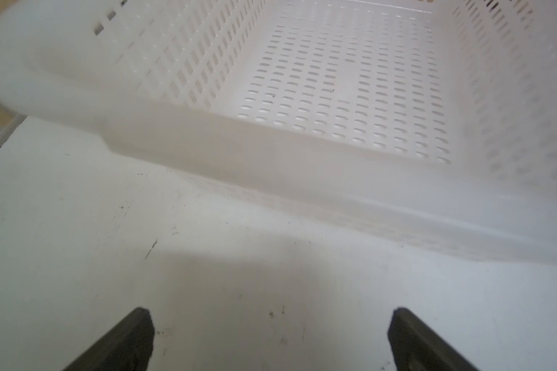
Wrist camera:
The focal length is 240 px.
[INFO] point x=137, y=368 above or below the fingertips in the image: below
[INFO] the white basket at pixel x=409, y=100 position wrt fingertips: right: 4.9 inches, then up: 2.1 inches, then forward: 6.4 inches
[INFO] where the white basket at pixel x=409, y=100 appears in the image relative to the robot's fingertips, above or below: above
